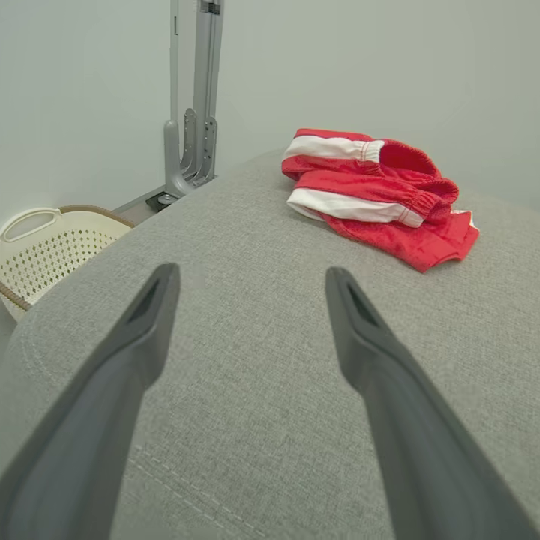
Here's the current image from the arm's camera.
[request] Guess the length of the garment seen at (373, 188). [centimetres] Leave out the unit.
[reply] 19.5
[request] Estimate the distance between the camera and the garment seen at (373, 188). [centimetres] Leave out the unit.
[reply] 30.3
